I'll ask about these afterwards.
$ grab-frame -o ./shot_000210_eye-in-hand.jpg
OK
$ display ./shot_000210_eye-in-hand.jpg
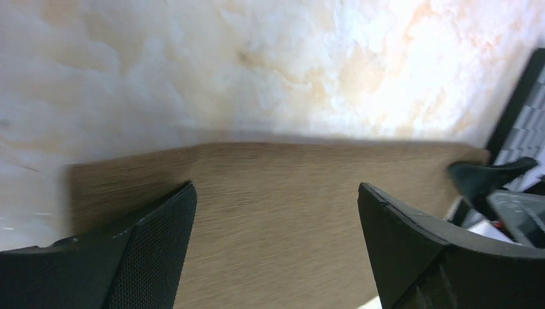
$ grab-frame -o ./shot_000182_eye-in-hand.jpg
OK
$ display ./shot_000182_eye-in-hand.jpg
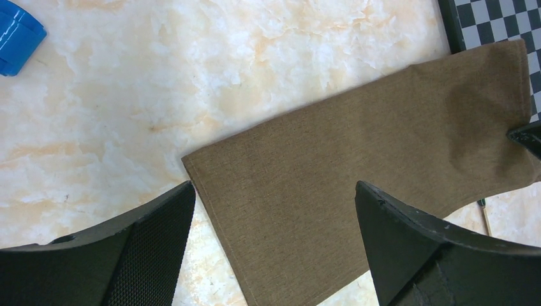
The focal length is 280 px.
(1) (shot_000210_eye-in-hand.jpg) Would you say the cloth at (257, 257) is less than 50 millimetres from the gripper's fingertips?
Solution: No.
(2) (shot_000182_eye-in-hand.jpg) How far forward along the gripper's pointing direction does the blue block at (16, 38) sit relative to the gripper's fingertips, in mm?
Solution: ~135 millimetres.
